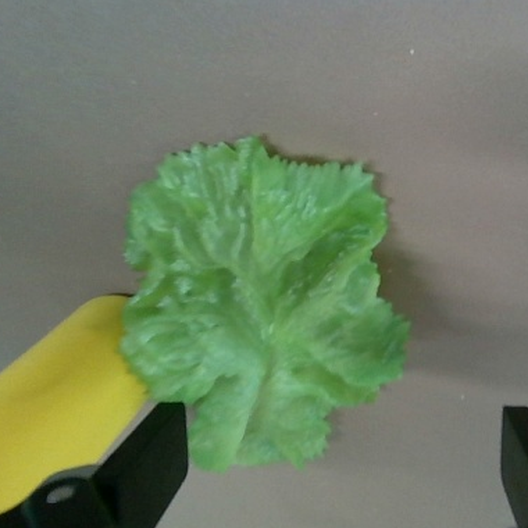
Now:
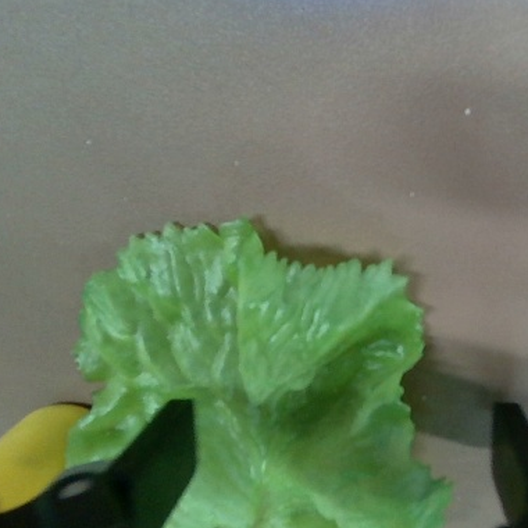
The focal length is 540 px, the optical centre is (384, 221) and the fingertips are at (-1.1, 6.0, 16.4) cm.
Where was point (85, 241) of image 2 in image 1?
[131, 159]
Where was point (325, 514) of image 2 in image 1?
[319, 358]
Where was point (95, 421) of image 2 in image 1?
[140, 300]
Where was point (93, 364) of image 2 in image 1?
[138, 257]
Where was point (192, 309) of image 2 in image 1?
[215, 206]
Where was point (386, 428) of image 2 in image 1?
[361, 281]
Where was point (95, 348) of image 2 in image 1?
[140, 241]
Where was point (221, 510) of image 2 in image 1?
[241, 358]
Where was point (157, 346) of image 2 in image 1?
[189, 237]
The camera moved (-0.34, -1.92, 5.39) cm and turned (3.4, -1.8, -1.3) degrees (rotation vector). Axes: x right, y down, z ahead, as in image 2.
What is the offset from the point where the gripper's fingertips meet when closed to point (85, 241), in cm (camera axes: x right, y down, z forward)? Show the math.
Same point in image 1: (131, 159)
Lens distortion: small
Without the rotation = (131, 159) rotated by (-3.4, 1.8, 1.3) degrees = (154, 187)
Shift in x = 154 − 85 = 69 px
Pixels from centre = 154 − 384 = -230 px
Depth = (focal length × move right − pixels from centre × move ahead) / shift = (540 × (-0.34) − (-230) × 5.39) / 69 = (-183.6 − (-1239.7)) / 69 = 1056.1 / 69 = 15.3 cm
Right of the camera = (x − centre x) × depth / focal length = (85 − 384) × 15.3 / 540 = -8.5 cm
Down from the camera = (y − centre y) × depth / focal length = (241 − 221) × 15.3 / 540 = 0.6 cm
From the fingertips = (right, down, depth) − fingertips = (-8.5, 0.6, 15.3) − (-1.1, 6.0, 16.4) = (-7.4, -5.4, -1.1) cm
Is that point where the fingertips would close? no
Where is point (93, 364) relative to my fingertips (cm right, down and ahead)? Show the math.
Same point in image 1: (138, 257)
Lens distortion: small
Without the rotation = (138, 257) rotated by (-3.4, 1.8, 1.3) degrees = (156, 283)
Shift in y = 283 − 364 = -81 px
Pixels from centre = 283 − 221 = 62 px
Depth = (focal length × move down − pixels from centre × move ahead) / shift = (540 × (-1.92) − 62 × 5.39) / (-81) = (-1036.8 − 334.18) / (-81) = -1370.98 / (-81) = 16.9 cm
Right of the camera = (x − centre x) × depth / focal length = (93 − 384) × 16.9 / 540 = -9.1 cm
Down from the camera = (y − centre y) × depth / focal length = (364 − 221) × 16.9 / 540 = 4.5 cm
From the fingertips = (right, down, depth) − fingertips = (-9.1, 4.5, 16.9) − (-1.1, 6.0, 16.4) = (-8.0, -1.5, 0.5) cm
Is that point where the fingertips would close? no
